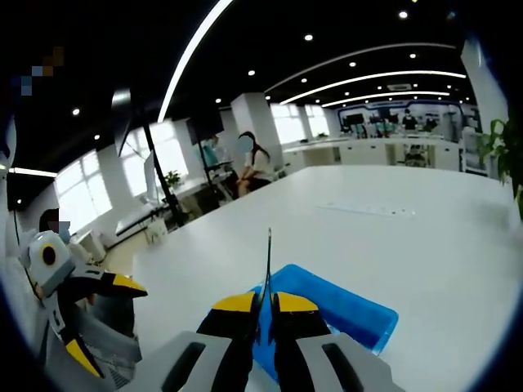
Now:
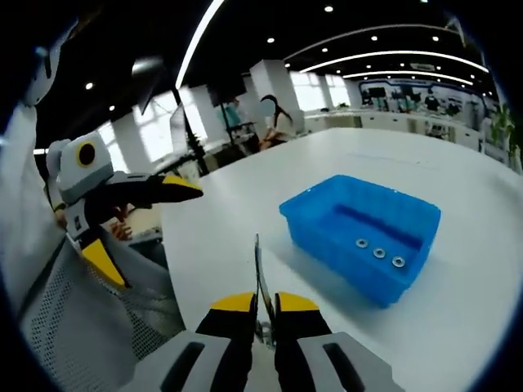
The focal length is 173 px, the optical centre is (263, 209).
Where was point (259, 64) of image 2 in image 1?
[240, 97]
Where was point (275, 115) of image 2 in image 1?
[253, 153]
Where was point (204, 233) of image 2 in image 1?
[166, 309]
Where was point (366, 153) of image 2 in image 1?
[339, 204]
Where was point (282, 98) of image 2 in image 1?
[261, 133]
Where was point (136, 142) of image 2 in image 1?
[119, 175]
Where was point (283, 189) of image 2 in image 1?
[244, 261]
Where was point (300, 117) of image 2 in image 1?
[278, 152]
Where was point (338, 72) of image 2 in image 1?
[317, 101]
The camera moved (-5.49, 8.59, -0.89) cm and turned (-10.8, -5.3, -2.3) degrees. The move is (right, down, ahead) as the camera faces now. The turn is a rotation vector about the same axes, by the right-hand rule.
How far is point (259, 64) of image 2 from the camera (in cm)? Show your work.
Same point in image 1: (240, 97)
Lens distortion: too large to triangulate
Depth by eye ≈ 302.8 cm
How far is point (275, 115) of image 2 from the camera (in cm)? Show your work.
Same point in image 1: (253, 153)
Lens distortion: too large to triangulate
Depth by eye ≈ 192.2 cm
